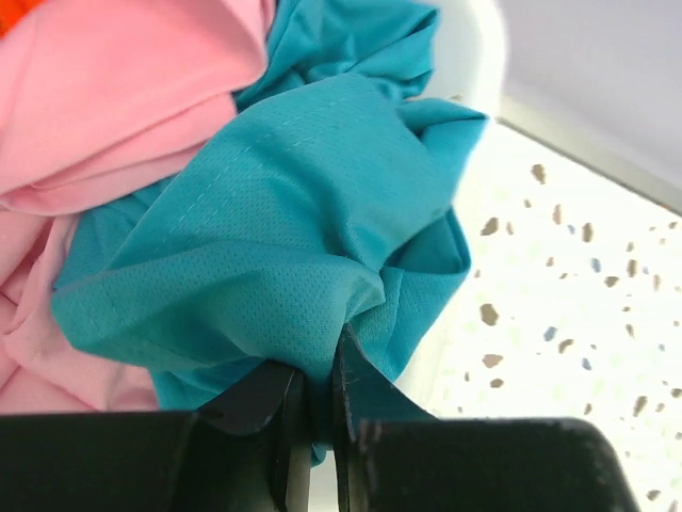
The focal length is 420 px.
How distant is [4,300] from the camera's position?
0.168m

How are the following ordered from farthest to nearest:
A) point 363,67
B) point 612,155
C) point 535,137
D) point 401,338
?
1. point 612,155
2. point 535,137
3. point 363,67
4. point 401,338

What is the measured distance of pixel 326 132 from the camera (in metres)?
0.120

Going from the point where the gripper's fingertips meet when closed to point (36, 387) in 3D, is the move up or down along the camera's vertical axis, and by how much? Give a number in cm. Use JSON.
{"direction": "down", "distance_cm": 2.6}

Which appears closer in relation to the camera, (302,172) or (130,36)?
(302,172)

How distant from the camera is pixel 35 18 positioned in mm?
159

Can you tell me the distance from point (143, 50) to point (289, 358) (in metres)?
0.150

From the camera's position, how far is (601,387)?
38.8 cm

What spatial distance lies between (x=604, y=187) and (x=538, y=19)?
189 mm

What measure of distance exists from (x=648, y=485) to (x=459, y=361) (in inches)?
11.08

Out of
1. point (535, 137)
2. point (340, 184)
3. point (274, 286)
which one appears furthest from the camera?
point (535, 137)

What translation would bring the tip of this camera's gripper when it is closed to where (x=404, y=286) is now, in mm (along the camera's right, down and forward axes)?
(30, -14, 12)

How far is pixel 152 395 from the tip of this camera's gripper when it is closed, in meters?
0.086

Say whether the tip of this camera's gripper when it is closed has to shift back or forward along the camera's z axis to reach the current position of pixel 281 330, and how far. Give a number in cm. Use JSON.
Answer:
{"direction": "back", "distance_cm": 4.9}

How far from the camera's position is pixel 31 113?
0.157 m

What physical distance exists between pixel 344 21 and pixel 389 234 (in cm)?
12.3

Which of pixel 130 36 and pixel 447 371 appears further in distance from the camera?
pixel 447 371

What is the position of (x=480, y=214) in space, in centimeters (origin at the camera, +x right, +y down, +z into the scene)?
(10.4, -3.5, 32.7)

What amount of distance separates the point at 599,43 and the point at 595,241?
177 millimetres

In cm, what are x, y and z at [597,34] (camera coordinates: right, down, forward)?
(16.0, -14.4, 26.3)

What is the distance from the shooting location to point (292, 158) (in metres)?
0.116

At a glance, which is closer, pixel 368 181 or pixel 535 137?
pixel 368 181

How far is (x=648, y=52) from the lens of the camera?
0.274 metres

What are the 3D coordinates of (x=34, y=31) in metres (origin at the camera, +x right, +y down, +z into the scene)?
(-0.120, -0.087, 0.158)

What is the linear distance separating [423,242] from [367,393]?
0.103 metres

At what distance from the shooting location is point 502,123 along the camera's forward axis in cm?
33.4

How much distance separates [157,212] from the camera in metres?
0.113
